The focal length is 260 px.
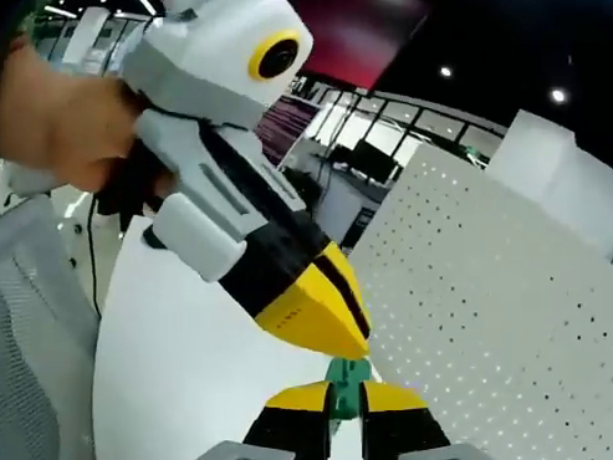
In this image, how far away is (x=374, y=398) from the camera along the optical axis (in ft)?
0.26

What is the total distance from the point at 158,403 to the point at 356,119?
18.879 feet

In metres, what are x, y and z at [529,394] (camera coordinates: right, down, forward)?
(0.258, 0.191, 0.178)

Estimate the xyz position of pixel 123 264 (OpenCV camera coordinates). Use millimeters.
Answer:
(-304, 44, 354)

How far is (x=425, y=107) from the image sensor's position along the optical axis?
3.98 metres

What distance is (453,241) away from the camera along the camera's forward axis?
34.0 centimetres

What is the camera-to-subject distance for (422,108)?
407.7 cm

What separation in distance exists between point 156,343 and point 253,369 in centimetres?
13.6

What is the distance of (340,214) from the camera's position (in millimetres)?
2356

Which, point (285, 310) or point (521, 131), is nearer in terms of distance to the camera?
point (285, 310)

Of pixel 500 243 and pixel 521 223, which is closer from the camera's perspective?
pixel 521 223

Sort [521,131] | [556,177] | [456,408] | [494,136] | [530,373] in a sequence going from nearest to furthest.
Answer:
[530,373]
[456,408]
[556,177]
[521,131]
[494,136]

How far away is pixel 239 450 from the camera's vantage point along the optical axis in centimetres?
4.9

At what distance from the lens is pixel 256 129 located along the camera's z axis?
833mm

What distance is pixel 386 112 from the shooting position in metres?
4.78

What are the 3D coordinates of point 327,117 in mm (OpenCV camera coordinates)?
(412, -2618, 5698)

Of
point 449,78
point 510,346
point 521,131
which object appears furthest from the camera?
point 449,78

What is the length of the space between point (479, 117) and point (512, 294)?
4.04 meters

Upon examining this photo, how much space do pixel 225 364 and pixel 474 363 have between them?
0.33 meters

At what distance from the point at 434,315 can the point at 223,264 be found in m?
0.35

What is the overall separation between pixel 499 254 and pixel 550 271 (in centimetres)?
7.7

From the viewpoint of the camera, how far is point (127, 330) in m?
0.26

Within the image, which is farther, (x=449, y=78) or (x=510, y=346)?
(x=449, y=78)
